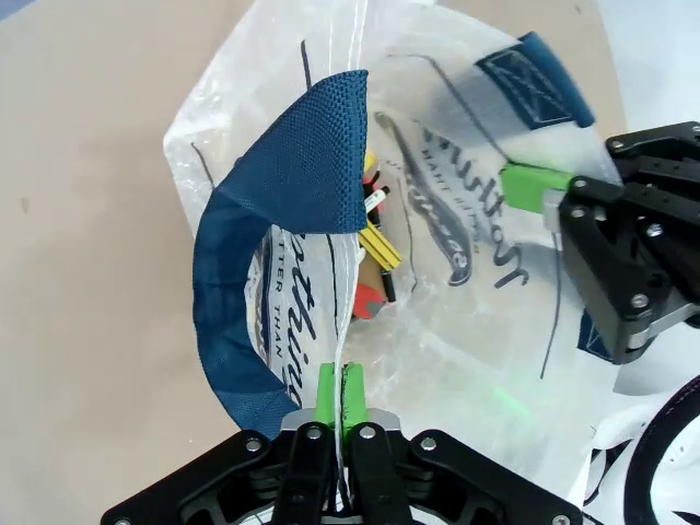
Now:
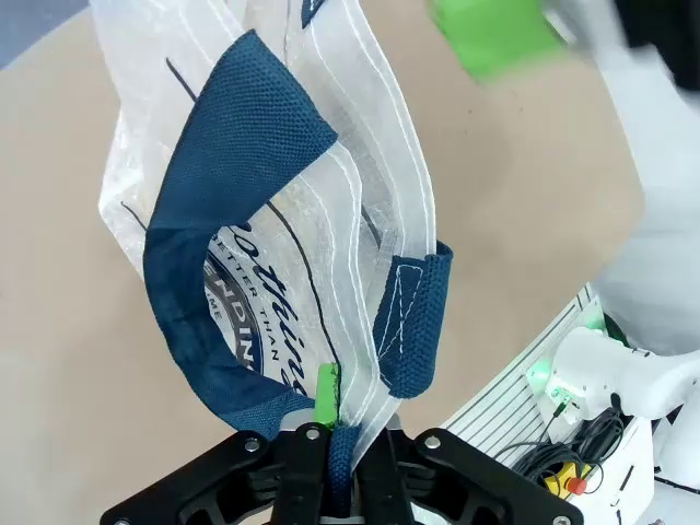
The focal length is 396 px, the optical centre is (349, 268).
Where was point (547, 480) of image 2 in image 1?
hidden
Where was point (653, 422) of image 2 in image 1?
[593, 455]
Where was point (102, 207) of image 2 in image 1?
[167, 141]
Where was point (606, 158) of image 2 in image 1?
hidden
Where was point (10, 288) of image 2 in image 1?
[40, 201]
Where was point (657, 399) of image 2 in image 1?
[609, 431]
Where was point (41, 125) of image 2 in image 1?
[112, 43]
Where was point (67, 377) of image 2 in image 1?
[81, 303]
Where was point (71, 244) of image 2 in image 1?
[119, 170]
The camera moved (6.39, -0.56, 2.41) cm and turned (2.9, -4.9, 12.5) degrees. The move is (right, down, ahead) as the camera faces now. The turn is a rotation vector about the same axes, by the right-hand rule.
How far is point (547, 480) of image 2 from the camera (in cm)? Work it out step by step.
Same point in image 1: hidden, so can't triangulate
Depth by eye ≈ 67.7 cm
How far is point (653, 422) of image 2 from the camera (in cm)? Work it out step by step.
Same point in image 1: (593, 455)
Lens distortion: too large to triangulate
Depth by eye ≈ 78.8 cm
